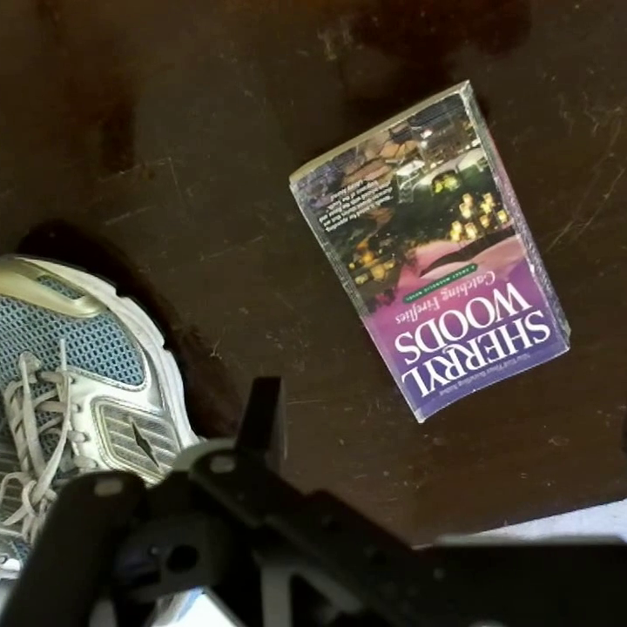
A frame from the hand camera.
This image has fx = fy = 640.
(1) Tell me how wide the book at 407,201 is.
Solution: Approximately 10.8 cm.
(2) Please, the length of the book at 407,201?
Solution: Approximately 17.1 cm.
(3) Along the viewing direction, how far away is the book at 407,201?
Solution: Approximately 35.5 cm.
